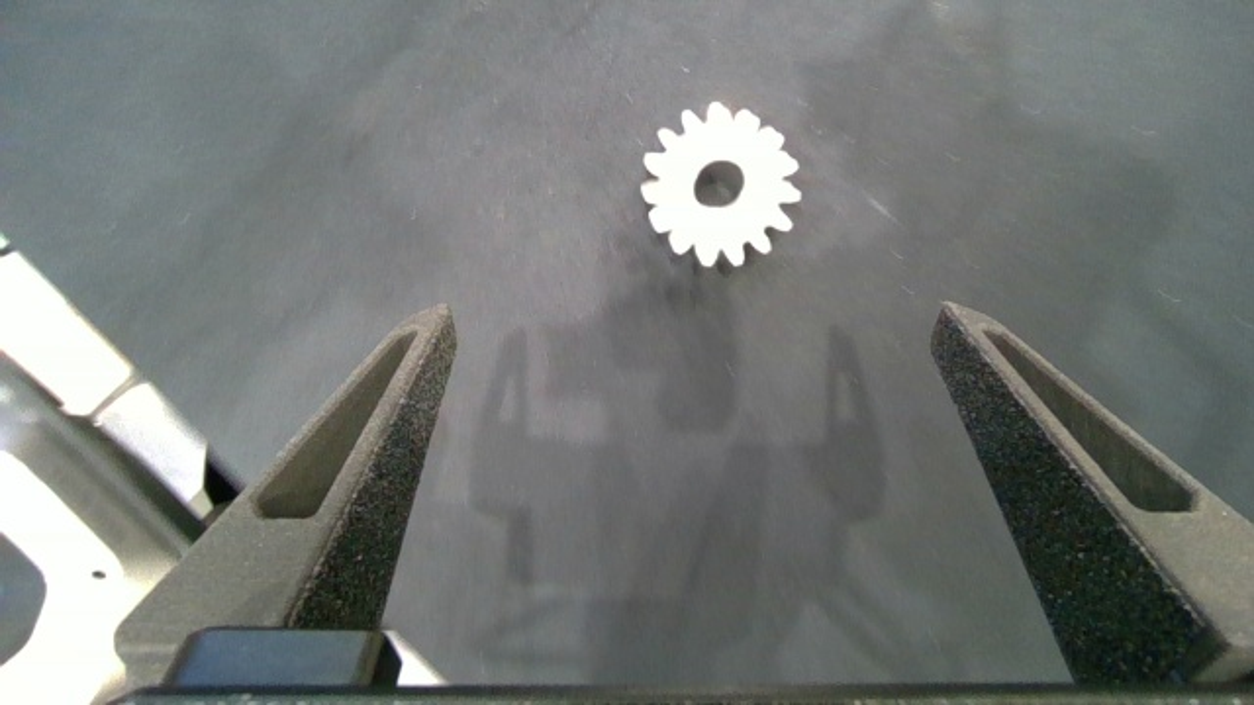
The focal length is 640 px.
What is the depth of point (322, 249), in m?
0.204
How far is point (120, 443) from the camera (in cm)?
30.2
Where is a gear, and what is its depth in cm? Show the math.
Position in the image: (720, 188)
Edge pixels: (670, 239), (771, 129)
Size in pixels = sqrt((771 - 670)^2 + (239 - 129)^2) = 149 px
True size ≈ 3.9 cm
Depth = focal length * true size / size in pixels = 640 * 3.9 / 149 = 16.8 cm
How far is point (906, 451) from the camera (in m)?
0.199
